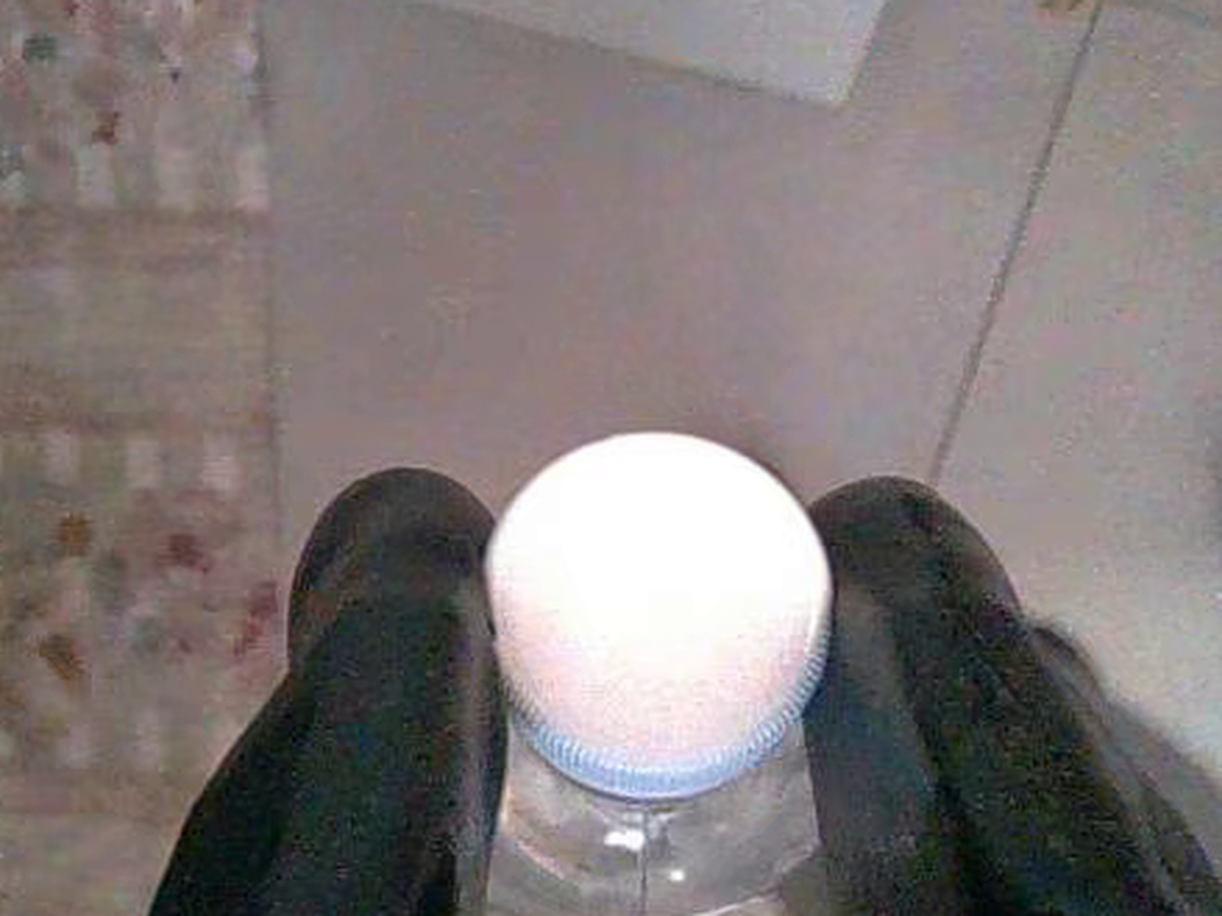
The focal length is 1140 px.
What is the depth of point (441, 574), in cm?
8.4
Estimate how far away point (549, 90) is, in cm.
61.2
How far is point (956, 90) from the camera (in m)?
0.583
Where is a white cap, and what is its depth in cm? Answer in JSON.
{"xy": [655, 569], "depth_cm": 8.5}
